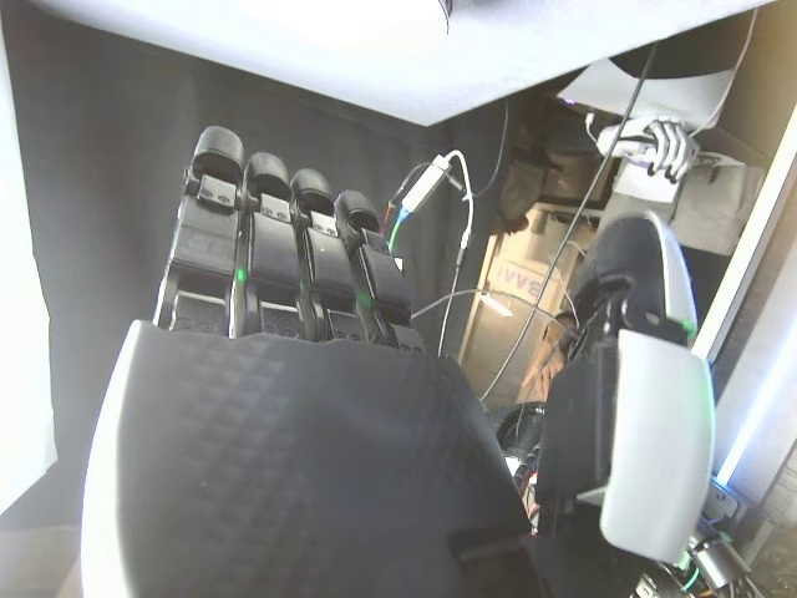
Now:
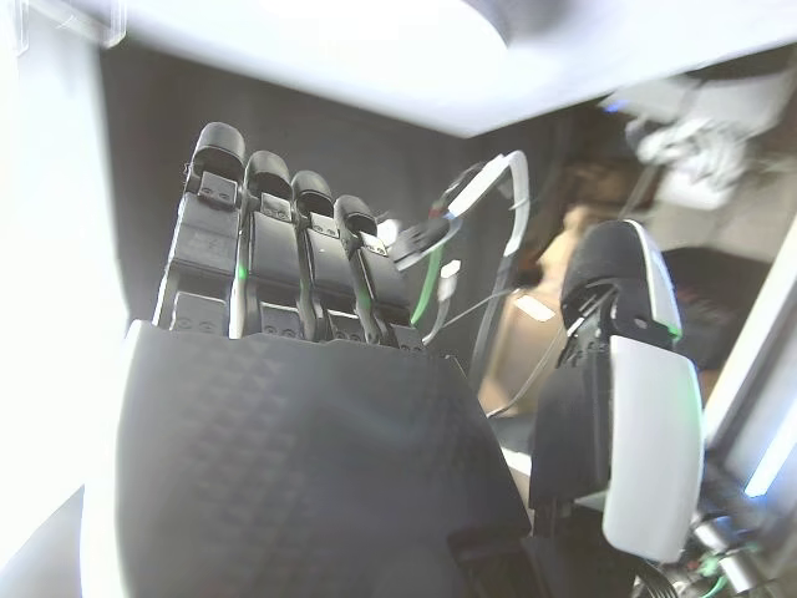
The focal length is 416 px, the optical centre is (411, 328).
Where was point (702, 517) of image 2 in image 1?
hidden
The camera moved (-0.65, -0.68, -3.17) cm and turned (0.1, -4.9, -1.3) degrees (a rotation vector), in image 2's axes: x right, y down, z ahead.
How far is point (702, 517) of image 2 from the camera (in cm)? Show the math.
In image 1: hidden, so can't triangulate
Depth ~ 36.0 cm
